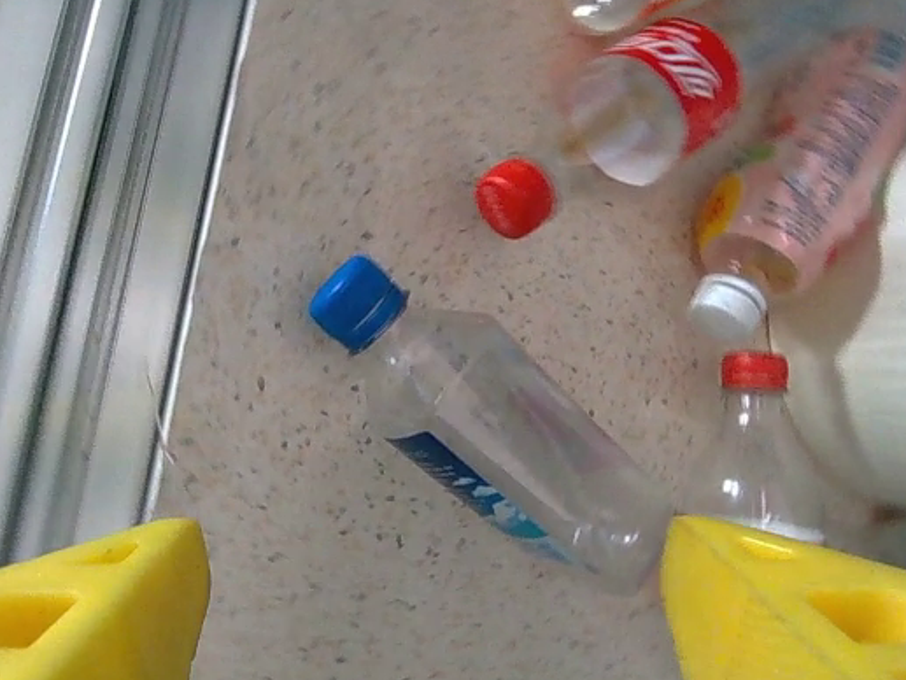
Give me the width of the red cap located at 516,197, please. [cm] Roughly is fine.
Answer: It's about 3cm across.
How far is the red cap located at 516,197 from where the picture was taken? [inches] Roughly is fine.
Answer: Estimated at 10in.
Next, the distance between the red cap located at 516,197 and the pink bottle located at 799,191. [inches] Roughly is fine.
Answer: Estimated: 6in.
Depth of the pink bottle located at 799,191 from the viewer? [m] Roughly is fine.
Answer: Looks like 0.32m.
